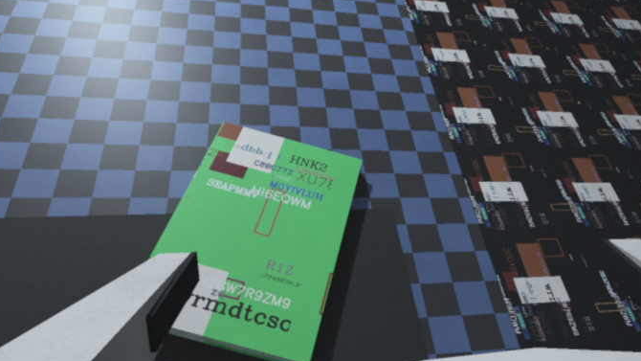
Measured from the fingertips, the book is 13 inches away.
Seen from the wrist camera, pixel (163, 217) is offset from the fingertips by 7 inches to the left.
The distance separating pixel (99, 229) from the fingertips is 15 inches.
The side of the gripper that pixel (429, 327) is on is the right.
